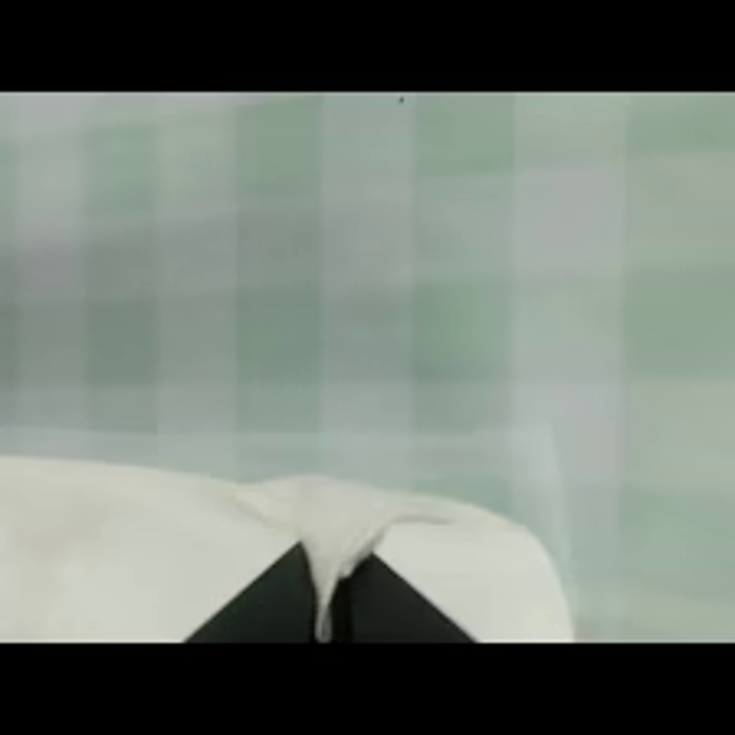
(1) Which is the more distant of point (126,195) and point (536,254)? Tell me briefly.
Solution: The more distant is point (126,195).
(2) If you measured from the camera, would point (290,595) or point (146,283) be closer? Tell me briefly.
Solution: Point (290,595) is nearer.
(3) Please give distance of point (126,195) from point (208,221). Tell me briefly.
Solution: Looks like 4.5 cm.
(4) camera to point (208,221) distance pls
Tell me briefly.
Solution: It's roughly 33.0 cm from the lens.
